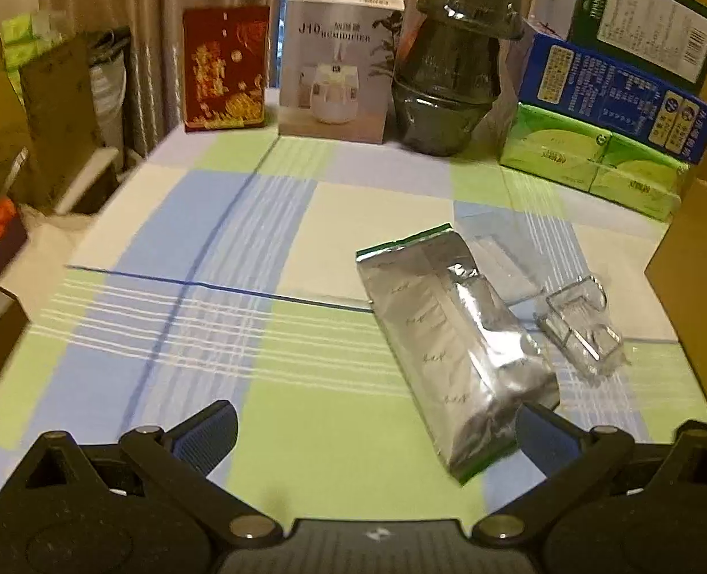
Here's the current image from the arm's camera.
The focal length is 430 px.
Need to know how much deeper the spot at pixel 133,119 is than the spot at pixel 24,293. I need it in cm.
72
Any idea how far the spot at pixel 685,60 is from the spot at pixel 24,293 (cm)?
111
Work out how far the spot at pixel 690,111 is from the camera's viewpoint. I need it in cm.
38
How distant is the spot at pixel 536,319 from the spot at pixel 374,287 (cm)?
14
the camera and the spot at pixel 374,287 less than 60 centimeters apart?
yes
Camera distance of the spot at pixel 536,319 (cm)?
33
Between the spot at pixel 66,204 and the spot at pixel 690,111, how far is it (cm)?
131
